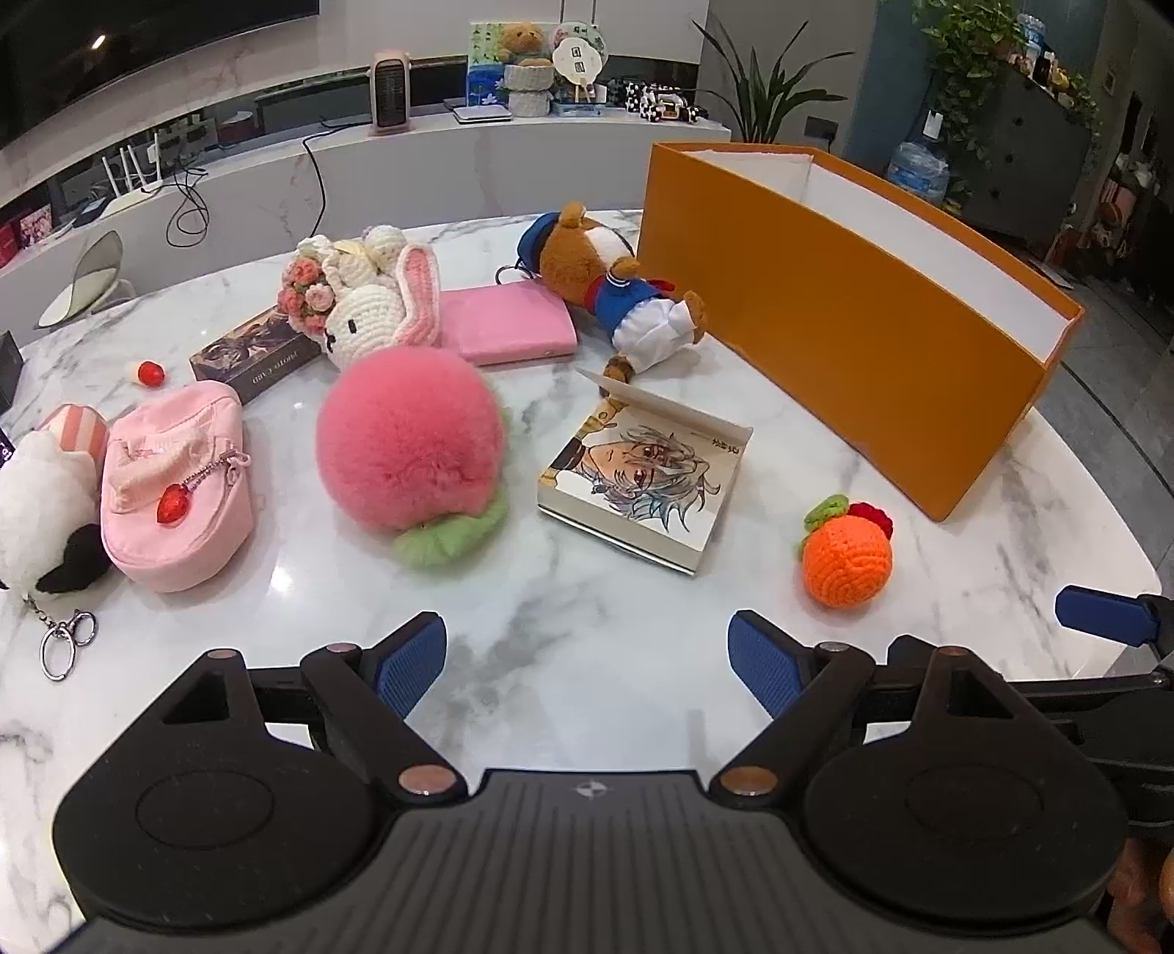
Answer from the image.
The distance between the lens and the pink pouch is 20cm.
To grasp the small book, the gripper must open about 8cm.
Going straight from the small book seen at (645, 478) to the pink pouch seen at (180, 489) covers 22cm.
